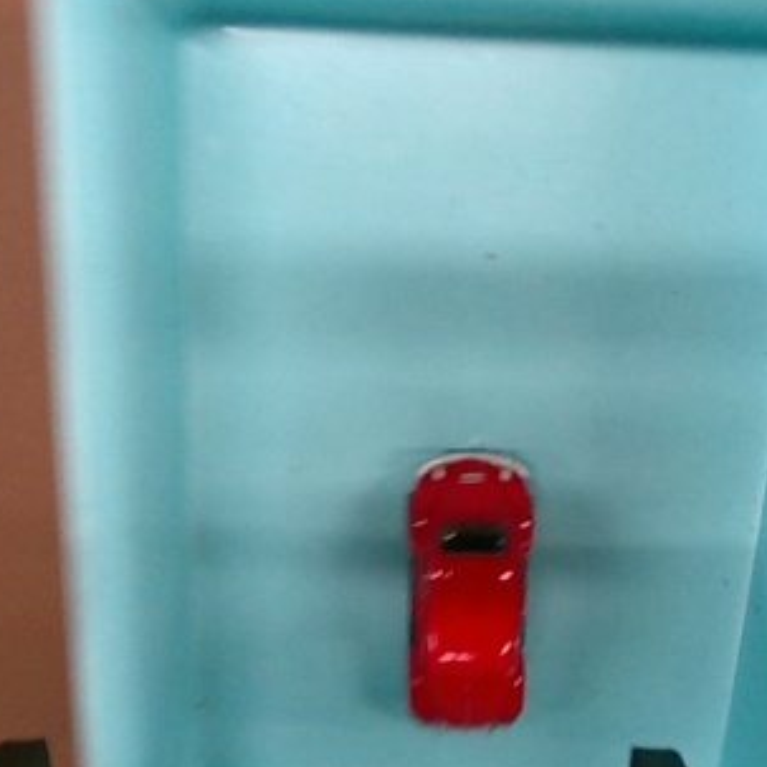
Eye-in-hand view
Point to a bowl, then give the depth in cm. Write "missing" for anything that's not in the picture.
missing

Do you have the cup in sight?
No.

